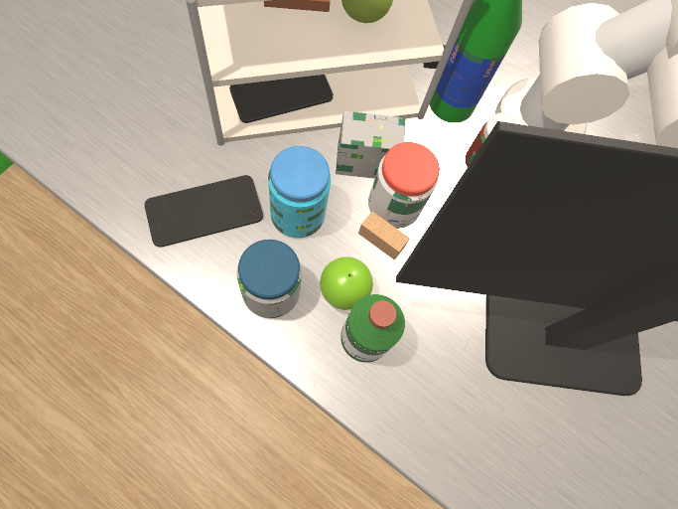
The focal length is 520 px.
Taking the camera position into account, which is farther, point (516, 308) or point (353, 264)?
point (516, 308)

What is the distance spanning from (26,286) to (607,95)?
1.52 m

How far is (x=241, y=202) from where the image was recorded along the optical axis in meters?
0.76

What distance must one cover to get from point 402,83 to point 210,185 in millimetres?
356

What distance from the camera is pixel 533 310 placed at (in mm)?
747

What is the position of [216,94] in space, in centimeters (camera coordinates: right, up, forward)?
(-19.2, 25.0, 81.8)

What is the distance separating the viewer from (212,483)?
1.37m

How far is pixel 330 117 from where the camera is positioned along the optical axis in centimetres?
82.4

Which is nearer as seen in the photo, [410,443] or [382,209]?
[410,443]

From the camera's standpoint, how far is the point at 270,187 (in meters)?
0.66

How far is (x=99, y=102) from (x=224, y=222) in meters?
0.29

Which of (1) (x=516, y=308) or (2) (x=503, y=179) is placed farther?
(1) (x=516, y=308)

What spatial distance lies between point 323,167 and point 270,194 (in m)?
0.08

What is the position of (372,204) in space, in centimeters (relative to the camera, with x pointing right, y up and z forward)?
(4.9, 7.3, 75.7)

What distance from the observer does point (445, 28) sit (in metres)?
0.92

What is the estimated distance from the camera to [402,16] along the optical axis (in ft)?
2.42

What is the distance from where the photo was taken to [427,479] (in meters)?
0.66
